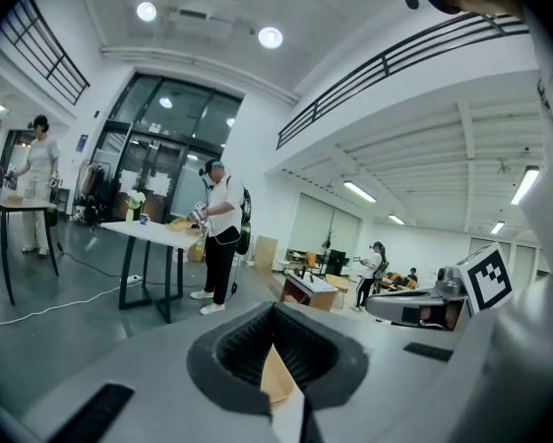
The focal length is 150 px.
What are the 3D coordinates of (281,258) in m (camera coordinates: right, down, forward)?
(0.162, 1.079, 4.251)

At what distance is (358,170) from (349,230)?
3358 mm

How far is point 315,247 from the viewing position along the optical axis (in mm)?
4802

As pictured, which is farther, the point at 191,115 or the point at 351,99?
the point at 191,115

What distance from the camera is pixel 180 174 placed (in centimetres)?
320.0

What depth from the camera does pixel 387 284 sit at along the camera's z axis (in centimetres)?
449.9

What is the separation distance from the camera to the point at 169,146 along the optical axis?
117.55 inches

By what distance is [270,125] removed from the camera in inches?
149.70

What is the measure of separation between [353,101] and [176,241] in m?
2.382

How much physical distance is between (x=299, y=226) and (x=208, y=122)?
3948mm

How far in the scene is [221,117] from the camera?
353.2cm

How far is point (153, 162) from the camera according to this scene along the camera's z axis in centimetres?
285.2

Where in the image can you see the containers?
(277,379)

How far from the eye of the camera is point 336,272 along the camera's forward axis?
488.4 cm

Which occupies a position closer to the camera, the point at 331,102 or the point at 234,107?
the point at 331,102

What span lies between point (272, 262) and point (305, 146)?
3.020 m

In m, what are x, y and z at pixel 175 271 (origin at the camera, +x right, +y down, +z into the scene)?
(-1.536, 0.748, 1.922)

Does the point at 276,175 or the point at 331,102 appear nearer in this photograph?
the point at 331,102
